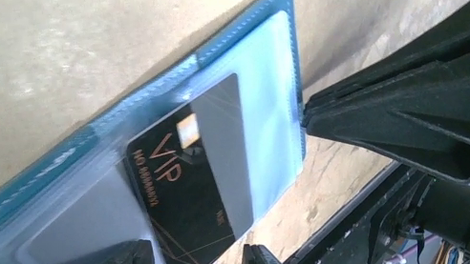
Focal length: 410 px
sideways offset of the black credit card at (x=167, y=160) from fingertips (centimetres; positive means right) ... -1
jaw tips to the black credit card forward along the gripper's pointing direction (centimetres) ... 2
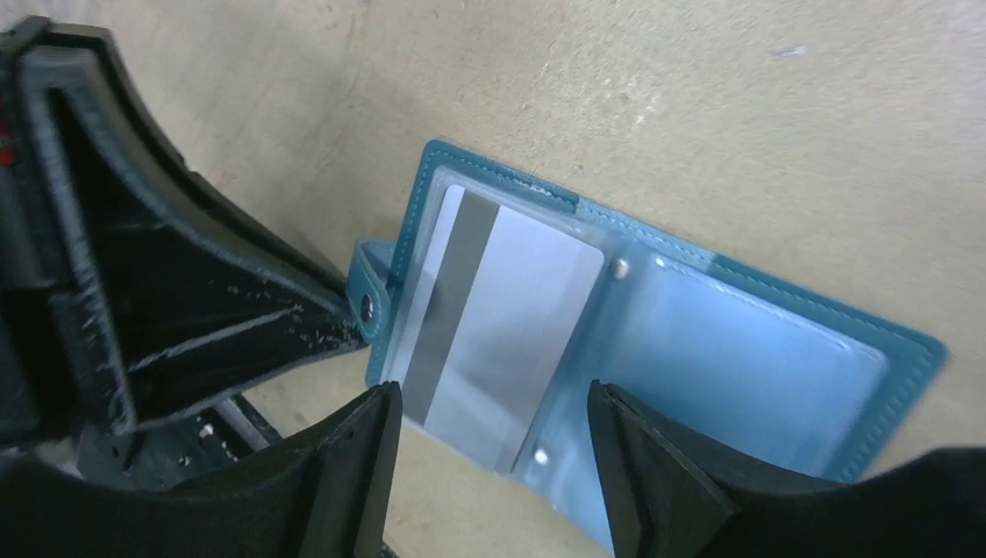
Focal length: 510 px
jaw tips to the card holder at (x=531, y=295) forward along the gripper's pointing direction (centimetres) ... 3
